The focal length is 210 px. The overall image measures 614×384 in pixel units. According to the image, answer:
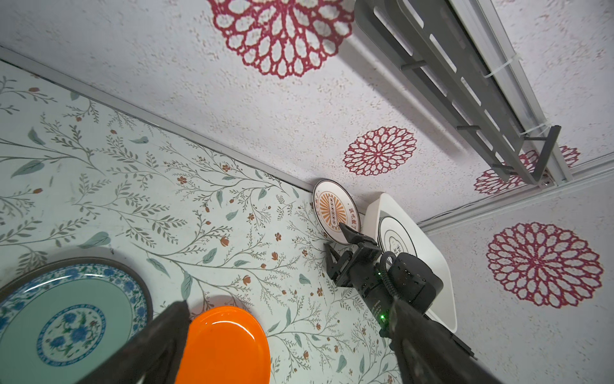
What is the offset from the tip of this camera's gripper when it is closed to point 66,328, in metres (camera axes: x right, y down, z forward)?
(-0.245, 0.092, 0.142)

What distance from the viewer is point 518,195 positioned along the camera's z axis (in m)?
0.647

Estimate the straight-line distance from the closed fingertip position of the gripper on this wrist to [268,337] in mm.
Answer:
325

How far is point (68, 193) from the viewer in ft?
0.943

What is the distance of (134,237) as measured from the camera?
1.017 feet

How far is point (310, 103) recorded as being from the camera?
420mm

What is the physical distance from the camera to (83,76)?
366 millimetres

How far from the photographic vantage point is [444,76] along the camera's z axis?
0.233 meters

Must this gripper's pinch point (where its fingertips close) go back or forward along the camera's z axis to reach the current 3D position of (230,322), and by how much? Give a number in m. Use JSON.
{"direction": "forward", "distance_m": 0.230}

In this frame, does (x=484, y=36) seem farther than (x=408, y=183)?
No

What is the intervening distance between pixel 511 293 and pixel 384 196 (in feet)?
1.427

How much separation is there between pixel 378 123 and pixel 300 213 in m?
0.258

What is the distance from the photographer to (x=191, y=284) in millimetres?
328

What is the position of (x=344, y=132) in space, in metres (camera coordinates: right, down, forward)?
(0.125, -0.123, 0.480)

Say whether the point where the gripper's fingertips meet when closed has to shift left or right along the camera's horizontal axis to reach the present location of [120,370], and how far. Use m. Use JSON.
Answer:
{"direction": "left", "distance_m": 0.046}

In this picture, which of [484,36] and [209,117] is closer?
[484,36]

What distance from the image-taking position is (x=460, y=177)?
2.021 feet

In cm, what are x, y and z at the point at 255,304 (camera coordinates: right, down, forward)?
(-5.7, 18.5, 37.2)

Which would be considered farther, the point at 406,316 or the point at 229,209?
the point at 229,209

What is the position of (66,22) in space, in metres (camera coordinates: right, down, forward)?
(-0.316, -0.225, 0.304)

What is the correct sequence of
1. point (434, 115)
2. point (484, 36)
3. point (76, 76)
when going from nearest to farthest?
1. point (484, 36)
2. point (76, 76)
3. point (434, 115)

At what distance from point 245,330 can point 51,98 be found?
1.449 feet

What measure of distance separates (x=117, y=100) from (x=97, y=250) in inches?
10.05

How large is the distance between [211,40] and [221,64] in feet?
0.116

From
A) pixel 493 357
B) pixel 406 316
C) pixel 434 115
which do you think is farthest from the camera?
pixel 493 357

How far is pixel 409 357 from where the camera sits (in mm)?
81

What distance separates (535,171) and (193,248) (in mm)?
637
